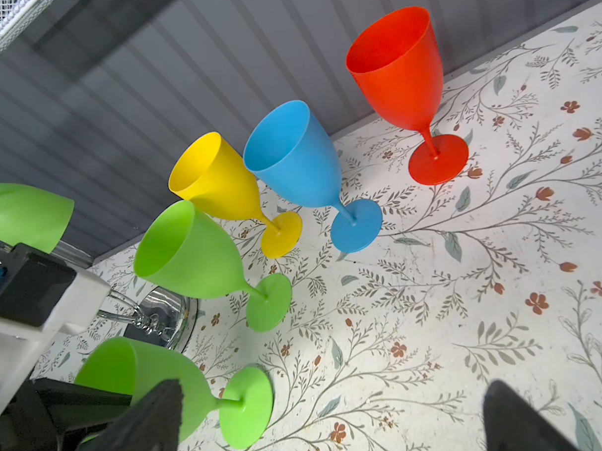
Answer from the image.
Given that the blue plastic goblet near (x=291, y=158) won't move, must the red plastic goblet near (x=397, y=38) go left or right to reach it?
left
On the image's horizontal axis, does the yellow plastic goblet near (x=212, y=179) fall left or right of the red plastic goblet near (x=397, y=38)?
left
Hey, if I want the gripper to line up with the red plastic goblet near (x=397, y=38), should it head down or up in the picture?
up
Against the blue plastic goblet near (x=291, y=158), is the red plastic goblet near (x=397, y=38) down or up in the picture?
up
